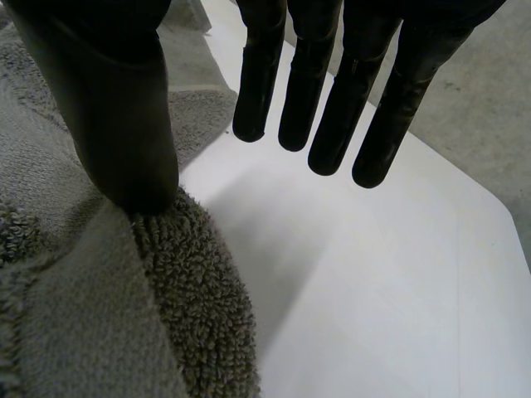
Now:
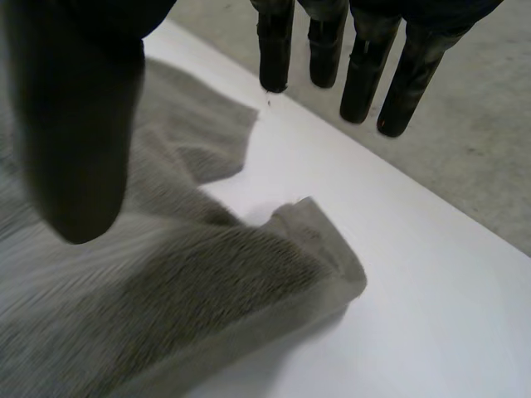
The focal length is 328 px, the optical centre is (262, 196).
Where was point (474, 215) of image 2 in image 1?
[446, 154]
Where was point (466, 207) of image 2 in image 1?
[439, 146]
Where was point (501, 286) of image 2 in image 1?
[459, 218]
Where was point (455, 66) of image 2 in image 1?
out of view
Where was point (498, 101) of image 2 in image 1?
[481, 29]
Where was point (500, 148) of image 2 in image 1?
[479, 82]
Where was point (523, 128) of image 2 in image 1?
[504, 60]
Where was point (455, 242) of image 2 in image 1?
[419, 176]
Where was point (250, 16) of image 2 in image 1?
out of view
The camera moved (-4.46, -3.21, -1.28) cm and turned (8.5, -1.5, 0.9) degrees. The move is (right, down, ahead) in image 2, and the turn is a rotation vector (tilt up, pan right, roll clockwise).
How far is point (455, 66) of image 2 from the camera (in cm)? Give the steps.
Same point in image 1: out of view, so can't triangulate
Estimated depth ~ 59.2 cm
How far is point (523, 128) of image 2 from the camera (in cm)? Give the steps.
Same point in image 1: (504, 60)
Lens distortion: small
Corrected for the turn = (504, 60) rotated by (-8.5, 1.5, -0.9) degrees = (503, 108)
Parallax in x = 503 - 523 = -20 px
Pixels from centre = 503 - 262 = 241 px
Depth = (focal length * move right - pixels from centre * move ahead) / parallax = (328 * (-4.46) - 241 * (-1.28)) / (-20) = (-1462.88 - (-308.48)) / (-20) = -1154.4 / (-20) = 57.7 cm
